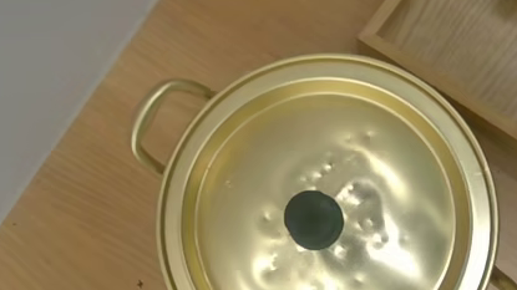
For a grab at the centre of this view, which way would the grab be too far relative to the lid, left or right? left
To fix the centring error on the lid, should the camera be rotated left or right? right
